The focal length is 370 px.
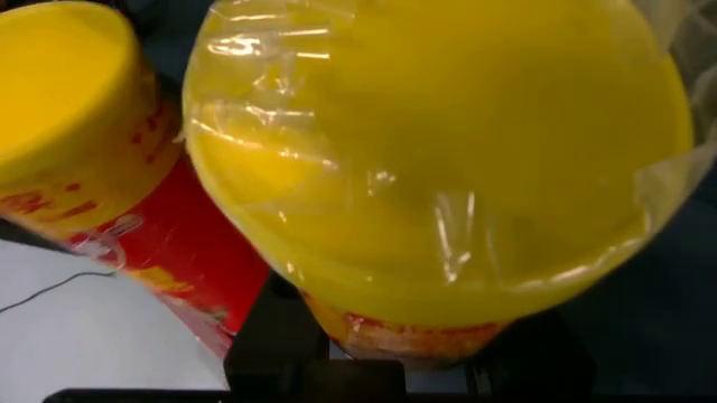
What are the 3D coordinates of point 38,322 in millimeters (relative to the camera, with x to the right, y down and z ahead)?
(-1092, 414, 1263)

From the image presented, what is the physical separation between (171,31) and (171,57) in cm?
5.3

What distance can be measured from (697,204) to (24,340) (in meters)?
1.738

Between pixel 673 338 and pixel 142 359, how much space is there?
4.459ft

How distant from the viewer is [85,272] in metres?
1.327

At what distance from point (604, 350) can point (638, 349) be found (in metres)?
0.020

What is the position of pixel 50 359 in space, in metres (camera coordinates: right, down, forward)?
(-0.997, 0.514, 1.200)

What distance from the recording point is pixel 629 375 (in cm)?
22.5

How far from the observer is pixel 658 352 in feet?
0.754

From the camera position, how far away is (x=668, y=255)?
25.7 centimetres

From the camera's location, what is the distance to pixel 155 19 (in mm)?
478

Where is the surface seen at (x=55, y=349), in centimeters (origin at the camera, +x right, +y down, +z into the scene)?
(-99.6, 48.7, 121.5)

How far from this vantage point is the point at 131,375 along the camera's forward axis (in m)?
1.159

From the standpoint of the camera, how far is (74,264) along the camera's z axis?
4.392ft

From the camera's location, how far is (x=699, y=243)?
0.258 m

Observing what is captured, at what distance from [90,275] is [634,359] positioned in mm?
1589

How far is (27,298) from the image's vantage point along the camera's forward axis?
130.5 centimetres
